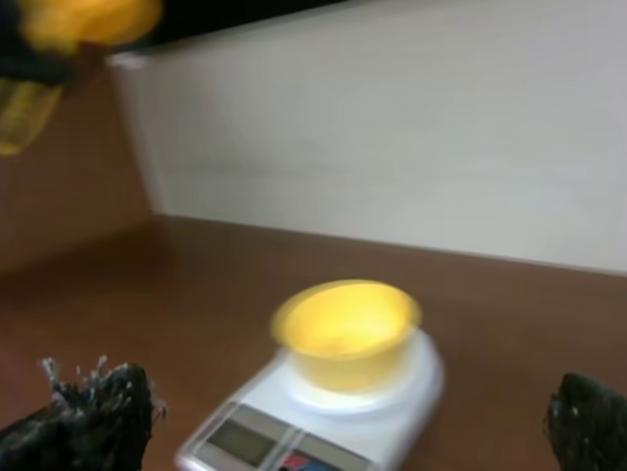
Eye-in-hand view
- Is the pale yellow bowl seen at <344, 325> beyond where the jaws end up after a 20 cm advance along their pointing direction? Answer yes or no.
- Yes.
